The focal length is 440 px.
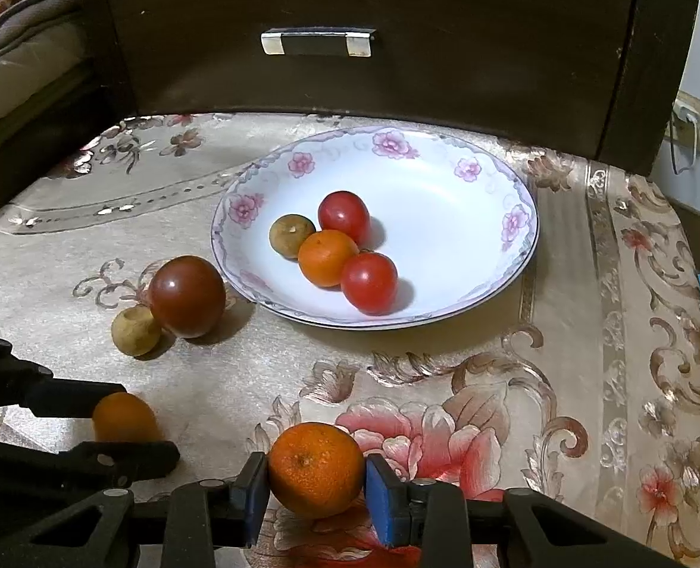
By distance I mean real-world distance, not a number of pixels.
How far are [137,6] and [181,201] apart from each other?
0.725 feet

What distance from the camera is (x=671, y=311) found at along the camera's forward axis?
0.212 m

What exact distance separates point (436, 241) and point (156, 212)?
20.2 centimetres

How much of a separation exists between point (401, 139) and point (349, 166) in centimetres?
4.2

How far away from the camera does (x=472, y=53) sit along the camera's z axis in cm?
28.3

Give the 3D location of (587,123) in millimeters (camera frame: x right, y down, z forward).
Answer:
(177, -127, 282)

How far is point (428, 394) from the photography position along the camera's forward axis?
0.626 feet

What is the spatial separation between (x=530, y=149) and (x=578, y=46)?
0.094 metres

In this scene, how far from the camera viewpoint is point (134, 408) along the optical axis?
17.1cm

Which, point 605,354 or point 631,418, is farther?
point 605,354

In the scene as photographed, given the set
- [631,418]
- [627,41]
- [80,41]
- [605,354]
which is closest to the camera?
[631,418]

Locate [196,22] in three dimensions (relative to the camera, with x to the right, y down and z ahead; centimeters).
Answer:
(-12.8, -24.0, 32.7)

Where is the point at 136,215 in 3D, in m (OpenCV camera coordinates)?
(-0.160, -0.058, 0.306)

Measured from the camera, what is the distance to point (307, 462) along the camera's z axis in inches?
4.76

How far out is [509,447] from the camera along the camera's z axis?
169 millimetres

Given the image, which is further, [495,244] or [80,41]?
[80,41]

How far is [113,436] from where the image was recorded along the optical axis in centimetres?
16.2

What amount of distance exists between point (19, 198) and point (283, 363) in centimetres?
33.5

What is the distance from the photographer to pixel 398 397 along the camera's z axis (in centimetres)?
19.1

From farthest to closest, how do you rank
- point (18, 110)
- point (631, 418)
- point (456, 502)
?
point (18, 110), point (631, 418), point (456, 502)

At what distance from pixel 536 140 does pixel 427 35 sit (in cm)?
11.3

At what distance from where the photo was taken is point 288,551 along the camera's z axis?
0.477 ft
